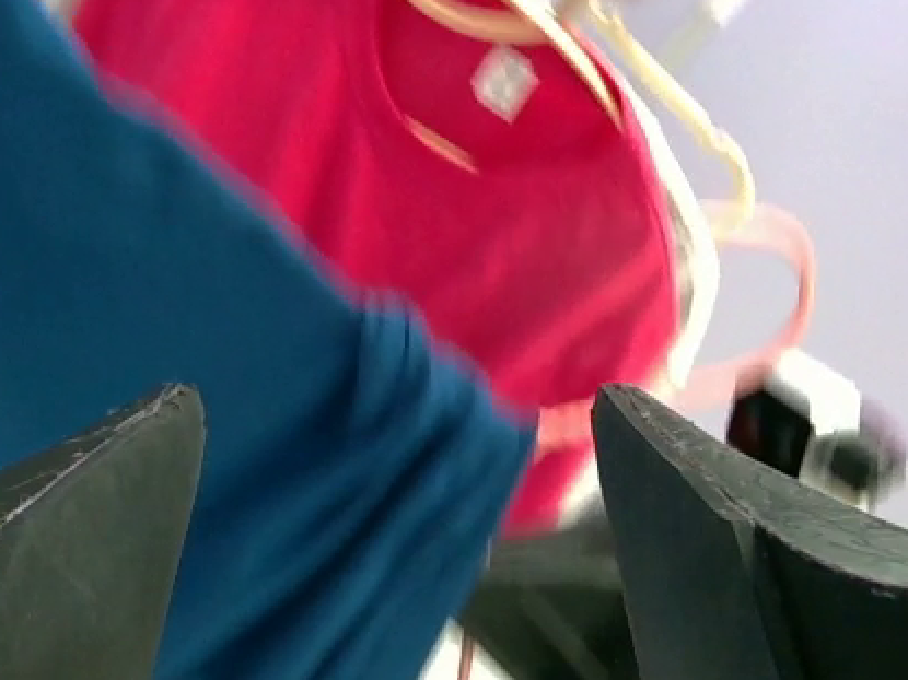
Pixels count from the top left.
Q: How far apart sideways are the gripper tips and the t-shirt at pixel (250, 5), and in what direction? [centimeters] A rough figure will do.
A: 10 to the left
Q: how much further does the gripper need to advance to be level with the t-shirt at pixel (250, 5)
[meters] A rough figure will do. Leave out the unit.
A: 0.38
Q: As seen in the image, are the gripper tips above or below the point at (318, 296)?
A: below
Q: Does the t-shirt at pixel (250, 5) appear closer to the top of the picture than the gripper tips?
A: yes
